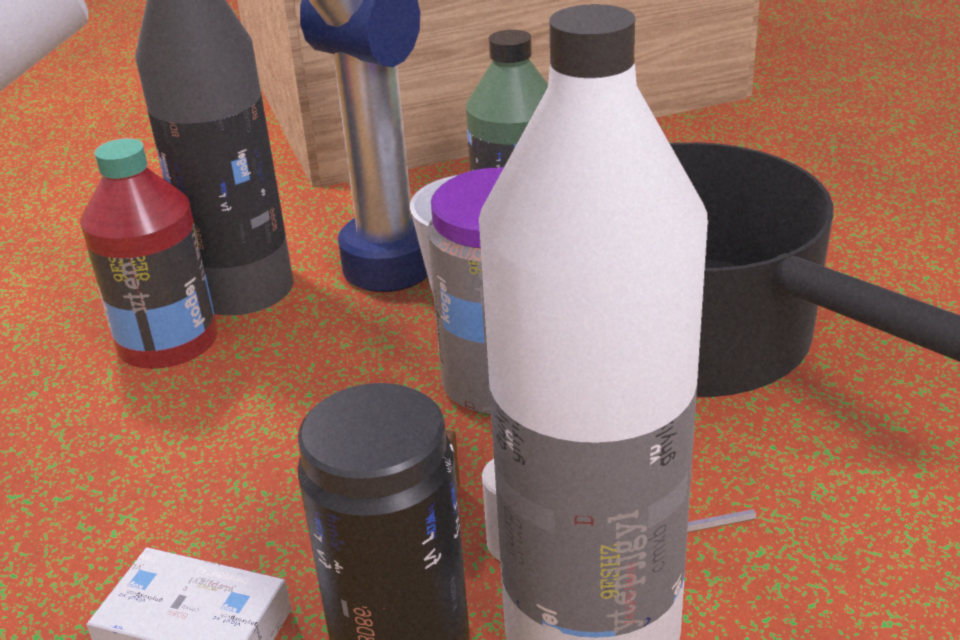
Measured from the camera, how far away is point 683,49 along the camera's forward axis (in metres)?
1.035

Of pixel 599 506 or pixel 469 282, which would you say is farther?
pixel 469 282

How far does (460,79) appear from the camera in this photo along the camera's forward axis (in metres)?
0.975

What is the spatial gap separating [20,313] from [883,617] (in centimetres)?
62.2

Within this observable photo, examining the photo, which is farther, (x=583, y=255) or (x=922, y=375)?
(x=922, y=375)

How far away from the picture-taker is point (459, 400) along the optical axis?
715 mm

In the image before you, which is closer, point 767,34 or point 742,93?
point 742,93

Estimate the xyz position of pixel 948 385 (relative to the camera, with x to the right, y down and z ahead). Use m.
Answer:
(0.292, 0.041, 0.715)

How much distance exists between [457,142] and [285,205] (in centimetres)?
16.1

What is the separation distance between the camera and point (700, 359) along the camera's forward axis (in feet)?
2.302

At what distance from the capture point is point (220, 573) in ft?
1.920

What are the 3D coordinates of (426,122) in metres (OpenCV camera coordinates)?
(-0.046, -0.169, 0.985)

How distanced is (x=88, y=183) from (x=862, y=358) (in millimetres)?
668

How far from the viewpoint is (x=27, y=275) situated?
2.914ft

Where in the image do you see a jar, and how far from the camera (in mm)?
(383,515), 474 mm

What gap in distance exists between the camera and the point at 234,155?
76.1 centimetres

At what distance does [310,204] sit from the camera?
3.146 feet

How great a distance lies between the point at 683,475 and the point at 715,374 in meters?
0.229
